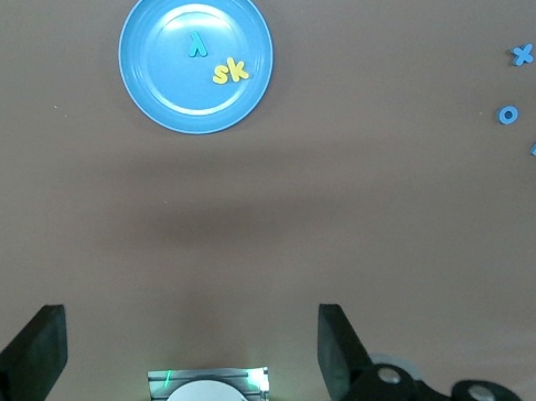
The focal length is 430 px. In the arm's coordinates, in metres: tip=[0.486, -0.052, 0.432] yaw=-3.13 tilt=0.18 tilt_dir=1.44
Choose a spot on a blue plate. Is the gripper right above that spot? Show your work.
Blue plate: at (196, 51)
Where the gripper would land: (220, 114)
Error right in the image ≈ -0.029 m
Error up in the image ≈ 0.082 m
Image right, in the arm's axes = (cos(yaw), sin(yaw)) = (cos(-3.13), sin(-3.13)) = (-1.000, -0.012)
Image up, in the arm's axes = (-sin(yaw), cos(yaw)) = (0.012, -1.000)
Move = error right × image right + error up × image up = -0.029 × (-1.000, -0.012) + 0.082 × (0.012, -1.000) = (0.030, -0.082) m
New position = tip + move = (0.486, -0.052) + (0.030, -0.082) = (0.516, -0.134) m
Distance to move = √(0.030² + (-0.082)²) = 0.087 m
Lined up (within 0.02 m)? 0.087 ≥ 0.02, so no
